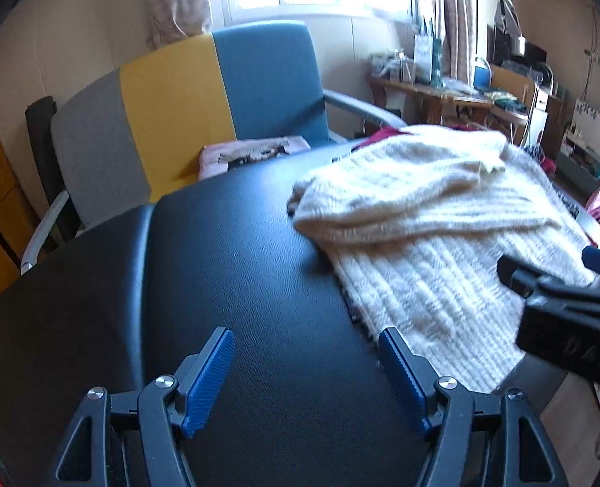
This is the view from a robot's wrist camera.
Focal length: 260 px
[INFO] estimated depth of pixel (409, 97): 119 centimetres
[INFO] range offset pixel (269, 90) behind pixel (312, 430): 63 centimetres
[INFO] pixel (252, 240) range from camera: 28 centimetres
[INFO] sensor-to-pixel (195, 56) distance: 63 centimetres
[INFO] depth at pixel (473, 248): 22 centimetres
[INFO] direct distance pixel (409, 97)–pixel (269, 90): 89 centimetres
